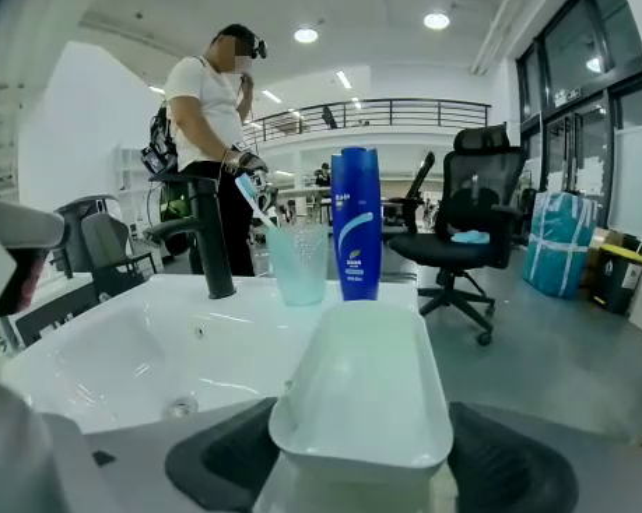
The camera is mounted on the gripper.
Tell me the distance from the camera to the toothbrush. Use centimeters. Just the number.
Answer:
27.0
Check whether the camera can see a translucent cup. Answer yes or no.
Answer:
yes
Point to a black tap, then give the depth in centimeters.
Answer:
(211, 246), 31.4cm
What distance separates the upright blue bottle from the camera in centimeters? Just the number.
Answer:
22.0
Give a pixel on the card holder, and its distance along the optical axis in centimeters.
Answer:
card holder not visible
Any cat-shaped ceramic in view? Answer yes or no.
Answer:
no
